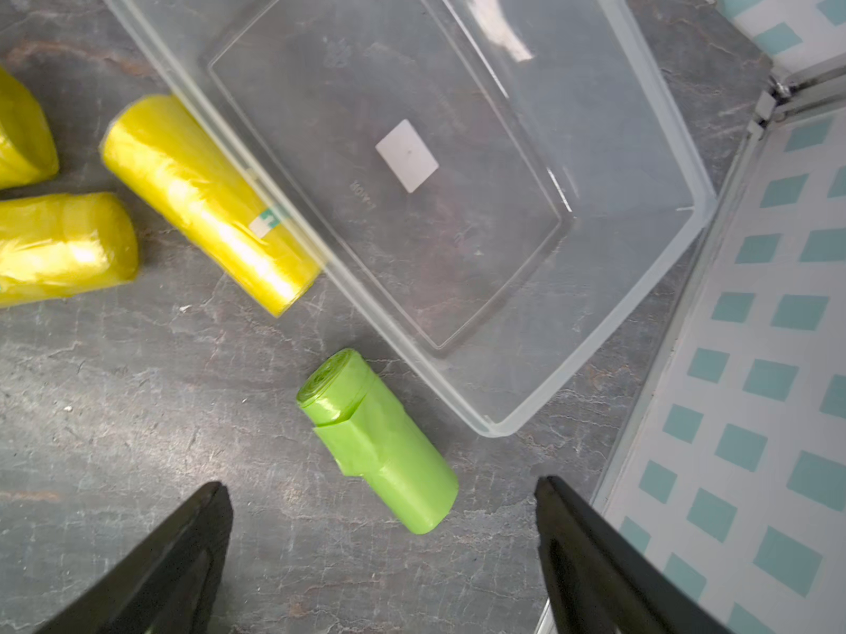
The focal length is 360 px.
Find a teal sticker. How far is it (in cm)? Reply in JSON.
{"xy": [787, 560], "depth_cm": 25.4}
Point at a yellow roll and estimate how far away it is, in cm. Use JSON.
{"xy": [159, 152], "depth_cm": 19.0}
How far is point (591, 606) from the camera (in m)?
0.07
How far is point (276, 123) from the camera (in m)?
0.25
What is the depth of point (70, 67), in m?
0.22
